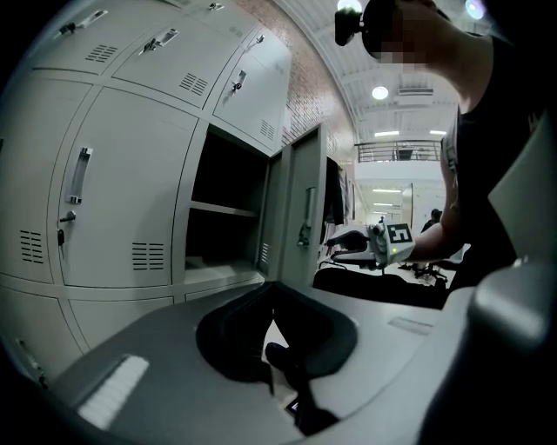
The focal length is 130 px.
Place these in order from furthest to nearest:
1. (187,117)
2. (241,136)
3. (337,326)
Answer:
(241,136)
(187,117)
(337,326)

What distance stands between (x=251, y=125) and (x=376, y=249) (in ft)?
1.731

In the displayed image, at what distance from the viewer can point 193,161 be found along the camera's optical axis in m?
0.271

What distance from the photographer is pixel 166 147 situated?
0.707 ft

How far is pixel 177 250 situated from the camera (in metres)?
0.262

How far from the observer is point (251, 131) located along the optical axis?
39.4cm

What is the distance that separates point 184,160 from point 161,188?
8.3cm

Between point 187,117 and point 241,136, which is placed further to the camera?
point 241,136

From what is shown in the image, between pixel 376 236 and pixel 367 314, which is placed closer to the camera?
pixel 367 314

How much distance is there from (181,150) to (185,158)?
2.2 cm

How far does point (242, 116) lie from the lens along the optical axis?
1.161 ft

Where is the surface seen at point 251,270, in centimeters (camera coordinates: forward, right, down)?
(43.2, -9.5, 16.9)

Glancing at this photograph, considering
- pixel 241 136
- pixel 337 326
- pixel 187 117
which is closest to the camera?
pixel 337 326

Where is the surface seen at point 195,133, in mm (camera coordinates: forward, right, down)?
(258, -210, -221)

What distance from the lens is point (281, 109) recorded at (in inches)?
20.05

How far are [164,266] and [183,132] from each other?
317mm

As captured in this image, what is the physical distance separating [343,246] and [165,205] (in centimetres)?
43.4

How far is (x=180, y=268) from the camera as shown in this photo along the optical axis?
0.871ft

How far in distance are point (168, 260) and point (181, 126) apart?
0.318 meters

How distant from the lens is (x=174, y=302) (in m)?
0.241

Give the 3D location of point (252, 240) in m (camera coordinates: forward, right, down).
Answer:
(0.500, -0.103, 0.072)

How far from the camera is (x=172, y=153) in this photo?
0.229m

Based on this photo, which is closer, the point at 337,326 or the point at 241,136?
the point at 337,326
